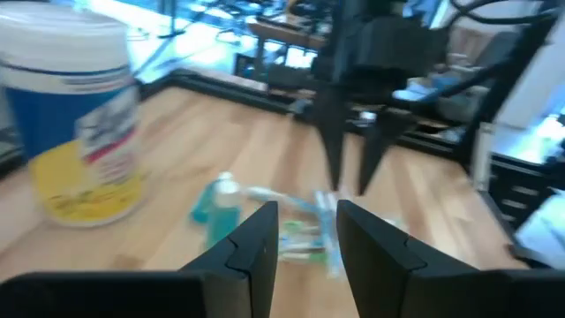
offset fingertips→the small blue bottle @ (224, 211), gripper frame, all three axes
7.3 cm to the left, 9.6 cm down and 16.6 cm forward
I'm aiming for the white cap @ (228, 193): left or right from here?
left
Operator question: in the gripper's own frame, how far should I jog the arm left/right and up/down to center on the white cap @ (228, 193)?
6.7 cm to the left and 7.3 cm down
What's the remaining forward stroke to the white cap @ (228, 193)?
about 16.3 cm
